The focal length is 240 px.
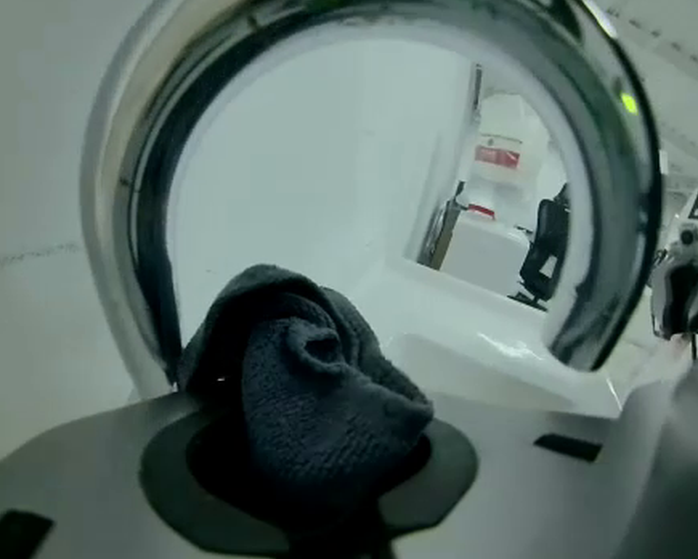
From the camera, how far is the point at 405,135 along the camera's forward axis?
1.391ft

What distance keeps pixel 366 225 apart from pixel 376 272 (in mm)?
113

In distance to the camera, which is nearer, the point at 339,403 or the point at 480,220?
the point at 339,403

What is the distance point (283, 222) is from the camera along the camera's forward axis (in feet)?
0.673

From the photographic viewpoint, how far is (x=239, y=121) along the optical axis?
12.0 centimetres

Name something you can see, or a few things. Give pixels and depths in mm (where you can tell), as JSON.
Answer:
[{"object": "faucet", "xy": [150, 166]}, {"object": "cloth", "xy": [310, 386], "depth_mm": 81}]

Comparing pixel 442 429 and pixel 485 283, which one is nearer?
pixel 442 429

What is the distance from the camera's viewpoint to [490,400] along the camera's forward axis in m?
0.351

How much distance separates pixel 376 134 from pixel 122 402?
40.4cm

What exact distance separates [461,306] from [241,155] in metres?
0.465

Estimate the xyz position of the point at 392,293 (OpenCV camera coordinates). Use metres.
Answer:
(0.082, 0.026, 0.461)

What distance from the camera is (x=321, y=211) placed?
0.855ft

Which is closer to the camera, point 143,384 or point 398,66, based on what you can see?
point 143,384

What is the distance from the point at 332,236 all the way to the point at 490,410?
0.362 m

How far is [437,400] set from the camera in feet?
1.214

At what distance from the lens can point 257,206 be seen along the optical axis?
16.7cm

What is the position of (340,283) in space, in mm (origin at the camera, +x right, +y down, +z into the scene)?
(-13, 7, 392)

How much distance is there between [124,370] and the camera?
0.363 feet
